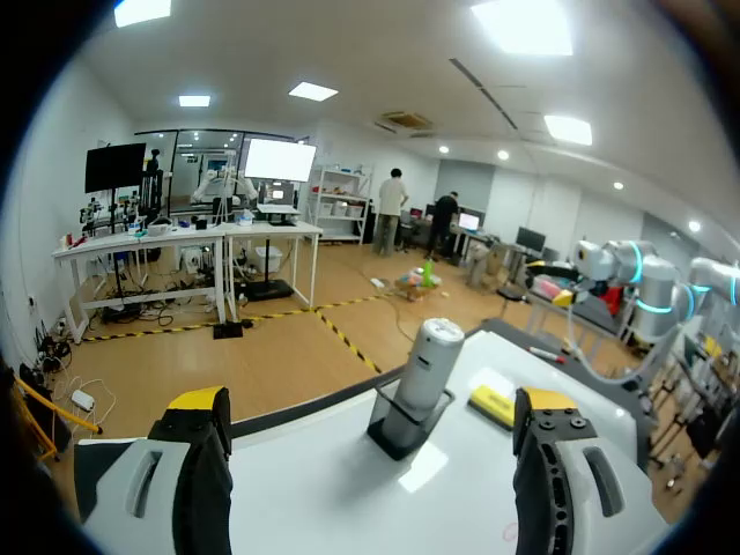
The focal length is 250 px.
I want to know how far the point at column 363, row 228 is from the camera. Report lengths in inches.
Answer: 199.3
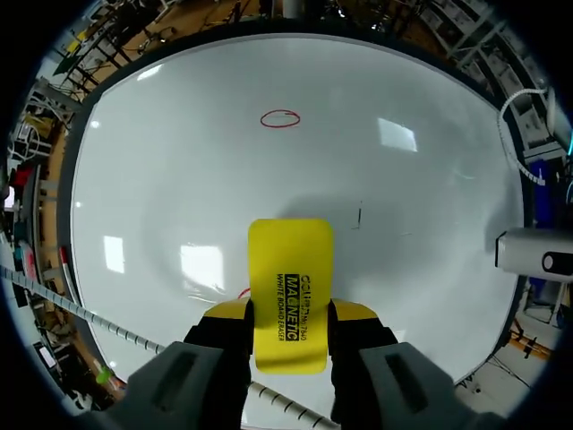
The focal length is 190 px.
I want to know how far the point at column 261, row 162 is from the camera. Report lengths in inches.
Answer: 6.1
